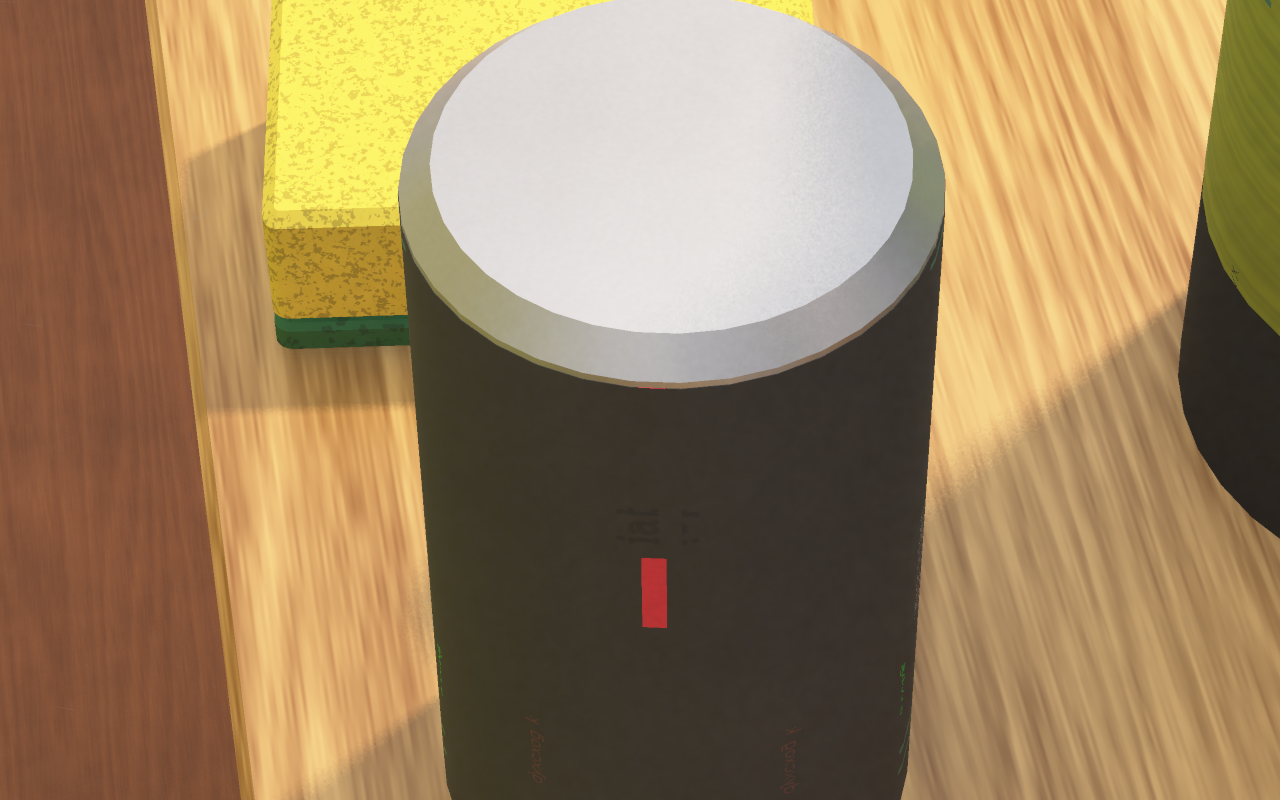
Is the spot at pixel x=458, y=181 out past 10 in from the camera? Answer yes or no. yes
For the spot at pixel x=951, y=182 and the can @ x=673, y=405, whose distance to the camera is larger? the spot at pixel x=951, y=182
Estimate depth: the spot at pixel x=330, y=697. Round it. 22 in
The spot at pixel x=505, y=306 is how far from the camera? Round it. 17 in
